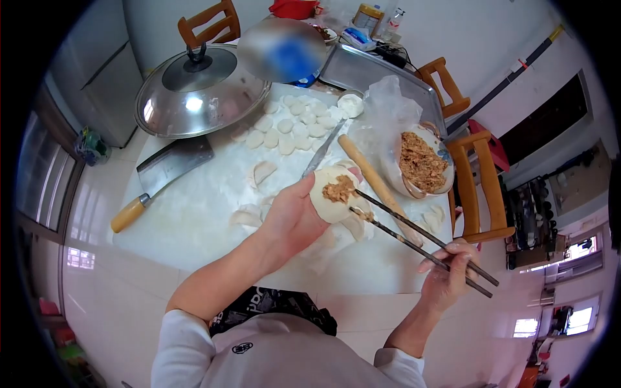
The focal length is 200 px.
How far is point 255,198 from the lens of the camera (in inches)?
13.16

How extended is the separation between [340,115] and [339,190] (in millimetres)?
275

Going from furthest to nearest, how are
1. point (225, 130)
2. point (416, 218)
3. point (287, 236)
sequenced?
point (416, 218), point (225, 130), point (287, 236)

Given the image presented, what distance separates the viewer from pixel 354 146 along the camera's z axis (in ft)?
1.286

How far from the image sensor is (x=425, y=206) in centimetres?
42.8

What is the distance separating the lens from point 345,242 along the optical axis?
1.162 ft

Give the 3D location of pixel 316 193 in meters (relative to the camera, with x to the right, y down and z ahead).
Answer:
(-0.007, -0.014, 0.272)

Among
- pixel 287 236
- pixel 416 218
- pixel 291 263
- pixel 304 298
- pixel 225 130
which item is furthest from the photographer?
pixel 304 298

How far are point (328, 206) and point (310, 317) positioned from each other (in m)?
0.381

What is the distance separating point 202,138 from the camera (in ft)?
1.107

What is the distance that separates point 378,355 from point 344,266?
0.215 m

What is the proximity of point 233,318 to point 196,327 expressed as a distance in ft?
0.823

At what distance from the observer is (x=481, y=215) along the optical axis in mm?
1323

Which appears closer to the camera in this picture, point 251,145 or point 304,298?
point 251,145

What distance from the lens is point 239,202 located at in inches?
12.76

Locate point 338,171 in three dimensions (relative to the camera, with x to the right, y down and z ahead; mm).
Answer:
(24, -47, 280)

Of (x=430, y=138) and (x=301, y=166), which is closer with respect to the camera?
(x=301, y=166)

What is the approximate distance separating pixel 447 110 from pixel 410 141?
0.521m

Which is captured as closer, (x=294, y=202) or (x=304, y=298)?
(x=294, y=202)

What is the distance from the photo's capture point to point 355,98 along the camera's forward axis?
440 millimetres

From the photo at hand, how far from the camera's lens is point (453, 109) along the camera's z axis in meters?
0.670

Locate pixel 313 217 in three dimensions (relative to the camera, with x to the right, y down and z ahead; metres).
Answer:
(-0.010, 0.016, 0.257)

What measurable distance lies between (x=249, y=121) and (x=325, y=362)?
17.99 inches
